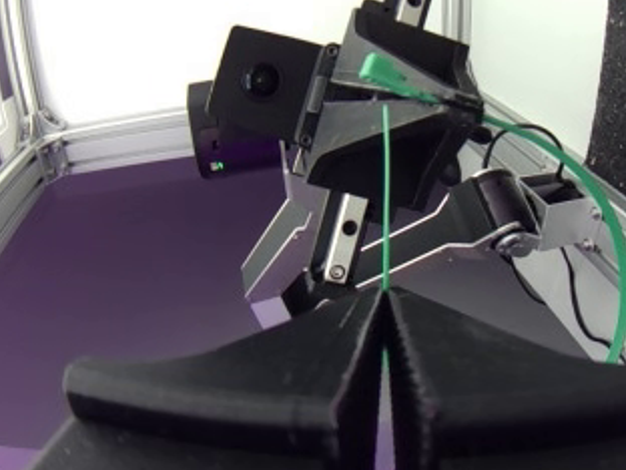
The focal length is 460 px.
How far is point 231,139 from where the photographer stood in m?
0.27

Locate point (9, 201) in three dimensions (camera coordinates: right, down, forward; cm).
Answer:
(-46.5, -3.2, 58.0)

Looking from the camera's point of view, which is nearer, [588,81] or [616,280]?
[616,280]

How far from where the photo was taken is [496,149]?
1.978 feet

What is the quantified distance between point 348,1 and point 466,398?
2.426 feet

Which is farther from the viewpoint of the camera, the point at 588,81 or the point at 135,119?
the point at 135,119

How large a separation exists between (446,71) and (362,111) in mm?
52

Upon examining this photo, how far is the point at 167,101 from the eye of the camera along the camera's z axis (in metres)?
0.72

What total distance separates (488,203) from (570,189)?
0.11m

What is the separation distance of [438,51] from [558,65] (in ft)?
1.34

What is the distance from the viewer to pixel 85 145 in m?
0.71

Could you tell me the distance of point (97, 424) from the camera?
0.04 m

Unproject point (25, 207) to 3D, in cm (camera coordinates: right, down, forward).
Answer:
(-46.4, -2.6, 62.5)

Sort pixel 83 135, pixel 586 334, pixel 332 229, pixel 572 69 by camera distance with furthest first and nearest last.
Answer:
1. pixel 83 135
2. pixel 586 334
3. pixel 572 69
4. pixel 332 229

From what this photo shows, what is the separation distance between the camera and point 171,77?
0.70 metres

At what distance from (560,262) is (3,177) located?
2.600ft

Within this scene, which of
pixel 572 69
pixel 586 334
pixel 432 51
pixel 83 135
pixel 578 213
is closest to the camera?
pixel 432 51

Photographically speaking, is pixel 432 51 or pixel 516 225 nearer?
pixel 432 51

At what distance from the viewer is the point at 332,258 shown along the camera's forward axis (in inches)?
7.54

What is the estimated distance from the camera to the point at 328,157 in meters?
0.16

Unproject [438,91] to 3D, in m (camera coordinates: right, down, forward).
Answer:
(0.029, -0.033, 0.100)

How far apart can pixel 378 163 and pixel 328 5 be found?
608mm

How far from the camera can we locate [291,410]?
41 mm
